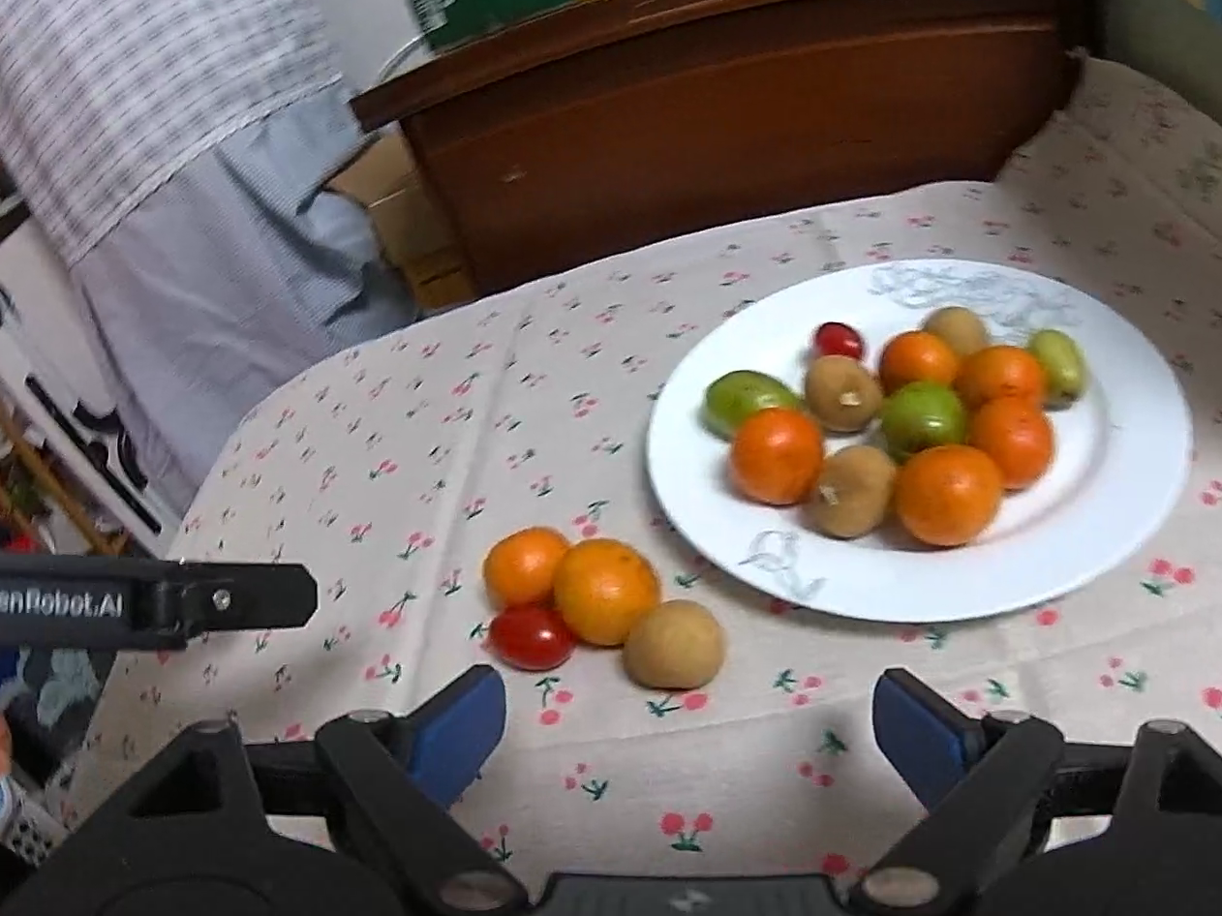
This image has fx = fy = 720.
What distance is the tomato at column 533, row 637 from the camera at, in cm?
22.2 centimeters
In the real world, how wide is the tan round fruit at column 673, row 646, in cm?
2.9 centimeters
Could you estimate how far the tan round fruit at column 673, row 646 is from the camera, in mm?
198 millimeters
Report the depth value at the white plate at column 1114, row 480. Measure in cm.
20.5 centimeters
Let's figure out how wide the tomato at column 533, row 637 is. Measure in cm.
2.1 centimeters
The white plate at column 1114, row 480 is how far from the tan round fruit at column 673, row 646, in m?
0.150 meters
